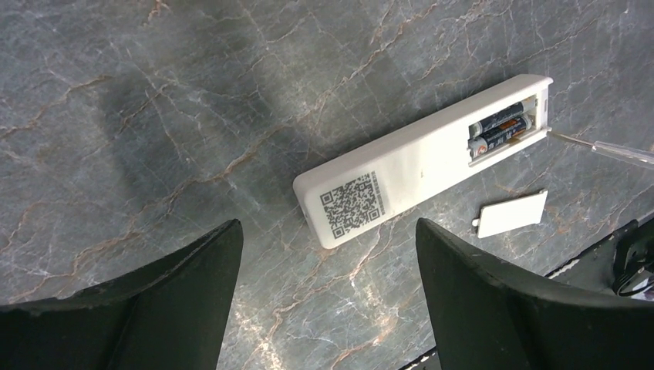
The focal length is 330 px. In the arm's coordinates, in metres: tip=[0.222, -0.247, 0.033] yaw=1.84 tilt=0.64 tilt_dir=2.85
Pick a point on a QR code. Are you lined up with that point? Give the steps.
QR code: at (354, 202)
Where the gripper would land if lowered straight down: (324, 223)
Gap right in the image ≈ 0.014 m
Gap up in the image ≈ 0.007 m
Image right, in the arm's axes = (cos(yaw), sin(yaw)) = (cos(1.84), sin(1.84)) = (-0.266, 0.964)
Image up, in the arm's axes = (-sin(yaw), cos(yaw)) = (-0.964, -0.266)
Move = gap right * image right + gap up * image up = 0.014 * (-0.266, 0.964) + 0.007 * (-0.964, -0.266) = (-0.010, 0.012) m
Goal = tip + move = (0.222, -0.247) + (-0.010, 0.012) = (0.212, -0.235) m
Length of the move = sqrt((-0.010)^2 + 0.012^2) = 0.016 m
Lined up (within 0.02 m)? 0.016 < 0.02, so yes
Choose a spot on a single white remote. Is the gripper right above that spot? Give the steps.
Single white remote: at (402, 165)
Where the gripper would land if lowered straight down: (324, 223)
Gap right in the image ≈ 0.039 m
Gap up in the image ≈ 0.024 m
Image right, in the arm's axes = (cos(yaw), sin(yaw)) = (cos(1.84), sin(1.84)) = (-0.266, 0.964)
Image up, in the arm's axes = (-sin(yaw), cos(yaw)) = (-0.964, -0.266)
Move = gap right * image right + gap up * image up = 0.039 * (-0.266, 0.964) + 0.024 * (-0.964, -0.266) = (-0.034, 0.031) m
Goal = tip + move = (0.222, -0.247) + (-0.034, 0.031) = (0.188, -0.216) m
Length of the move = sqrt((-0.034)^2 + 0.031^2) = 0.046 m
Lined up (within 0.02 m)? 0.046 >= 0.02, so no
